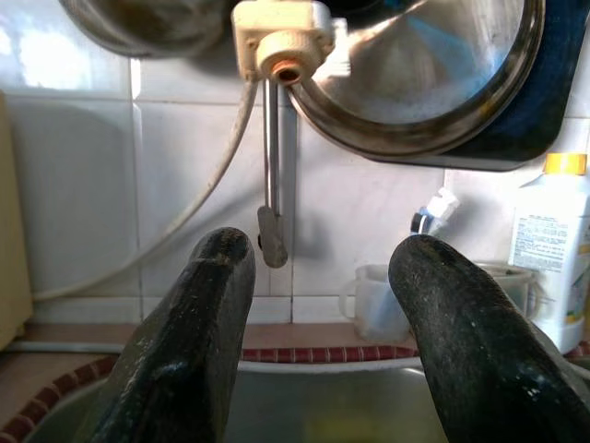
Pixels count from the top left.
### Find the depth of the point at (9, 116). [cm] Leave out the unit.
40.4

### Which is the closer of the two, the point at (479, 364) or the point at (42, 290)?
point at (479, 364)

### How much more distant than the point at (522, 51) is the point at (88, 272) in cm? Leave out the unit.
6.4

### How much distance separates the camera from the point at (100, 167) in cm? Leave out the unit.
42.2

